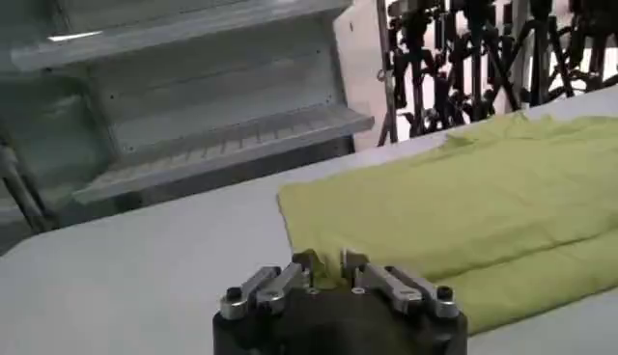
depth to the spot at pixel (x=293, y=121): 1160 millimetres.
direct distance the shirt at (x=463, y=204)–the spot at pixel (x=368, y=133): 1102 millimetres.
true distance the spot at pixel (x=181, y=56) to the spot at pixel (x=131, y=148): 394 millimetres.
the shirt at (x=463, y=204) distance from viewpoint: 340 millimetres.
